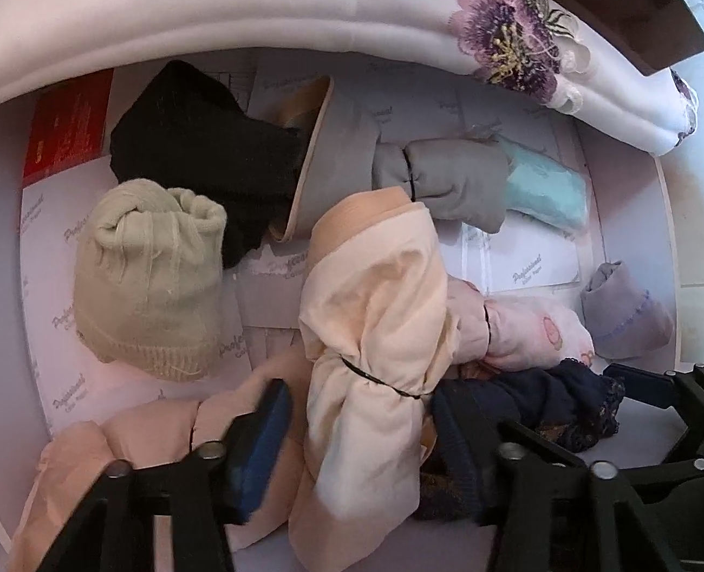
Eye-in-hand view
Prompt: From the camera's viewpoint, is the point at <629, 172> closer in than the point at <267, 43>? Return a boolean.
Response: false

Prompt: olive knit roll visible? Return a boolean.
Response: true

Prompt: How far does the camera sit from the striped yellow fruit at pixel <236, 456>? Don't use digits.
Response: striped yellow fruit not visible

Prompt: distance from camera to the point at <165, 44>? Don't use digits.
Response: three inches

